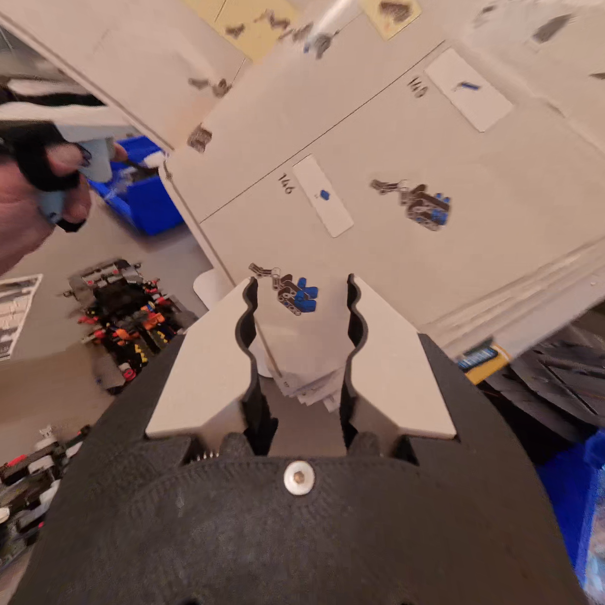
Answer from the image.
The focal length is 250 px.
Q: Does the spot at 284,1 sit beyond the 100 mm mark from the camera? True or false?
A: true
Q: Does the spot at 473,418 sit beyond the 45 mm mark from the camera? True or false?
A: true
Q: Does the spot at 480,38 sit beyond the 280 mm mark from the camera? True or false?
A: false
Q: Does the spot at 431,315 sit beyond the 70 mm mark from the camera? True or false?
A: true
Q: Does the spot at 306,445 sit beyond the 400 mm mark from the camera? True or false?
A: false
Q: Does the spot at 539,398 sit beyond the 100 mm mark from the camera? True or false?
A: true
